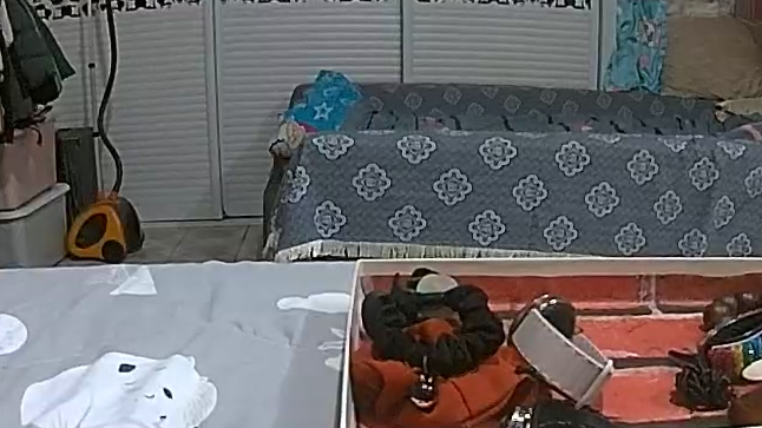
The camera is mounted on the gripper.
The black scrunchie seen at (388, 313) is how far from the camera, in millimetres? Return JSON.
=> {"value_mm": 353}
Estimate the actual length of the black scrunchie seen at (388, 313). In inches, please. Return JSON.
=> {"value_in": 2.8}
